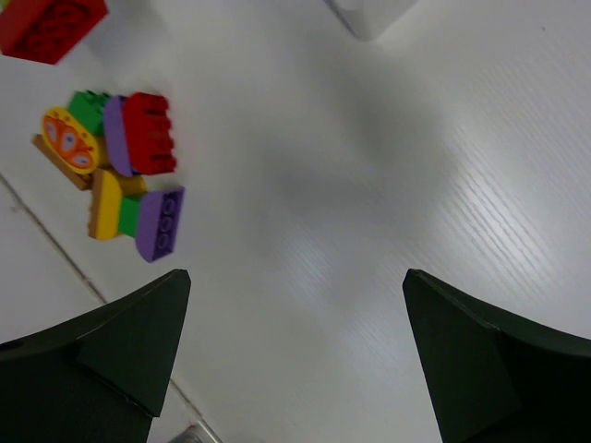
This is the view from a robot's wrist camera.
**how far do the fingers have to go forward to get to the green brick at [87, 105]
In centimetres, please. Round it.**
18 centimetres

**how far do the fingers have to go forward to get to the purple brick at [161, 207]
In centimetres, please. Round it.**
12 centimetres

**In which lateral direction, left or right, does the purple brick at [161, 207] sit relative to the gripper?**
Left

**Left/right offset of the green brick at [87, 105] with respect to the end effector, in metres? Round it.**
Left: 0.17 metres

